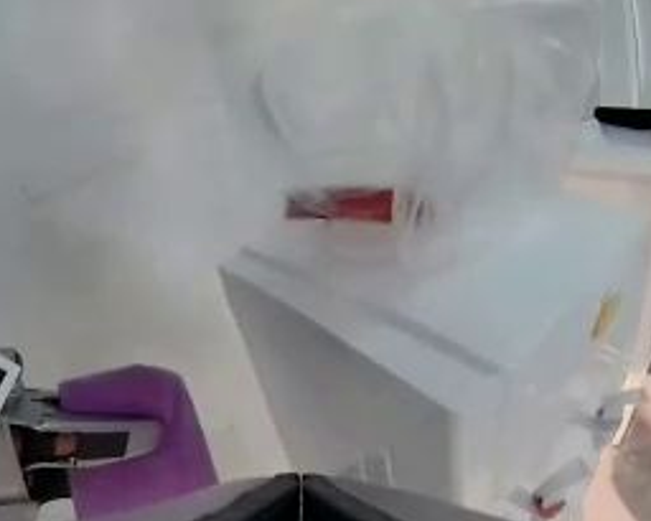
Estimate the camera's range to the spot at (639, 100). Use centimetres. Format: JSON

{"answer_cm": 186.4}

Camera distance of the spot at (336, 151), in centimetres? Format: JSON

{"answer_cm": 21.1}

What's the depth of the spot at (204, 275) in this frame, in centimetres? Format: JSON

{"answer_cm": 59.8}

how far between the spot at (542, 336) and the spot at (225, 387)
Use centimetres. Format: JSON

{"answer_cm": 60.0}

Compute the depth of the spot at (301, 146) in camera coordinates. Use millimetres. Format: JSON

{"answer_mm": 218}

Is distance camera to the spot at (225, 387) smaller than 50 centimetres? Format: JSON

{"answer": false}

